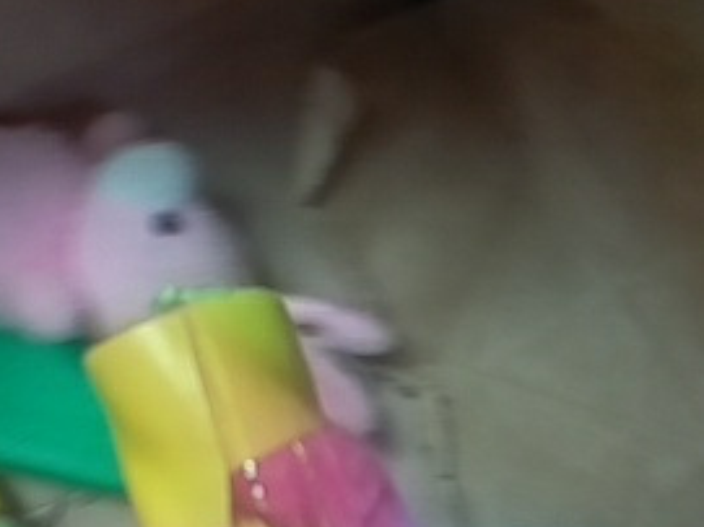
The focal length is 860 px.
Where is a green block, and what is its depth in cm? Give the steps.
Position in the image: (9, 406)
Edge pixels: (12, 471), (40, 344)
Span in pixels = √((40 − 12)² + (471 − 344)²) = 130 px
Actual span ≈ 2.7 cm
Distance = focal length × actual span / span in pixels = 860 × 2.7 / 130 = 17.9 cm
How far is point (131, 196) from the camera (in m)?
0.184
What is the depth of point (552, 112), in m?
0.213
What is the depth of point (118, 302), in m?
0.176
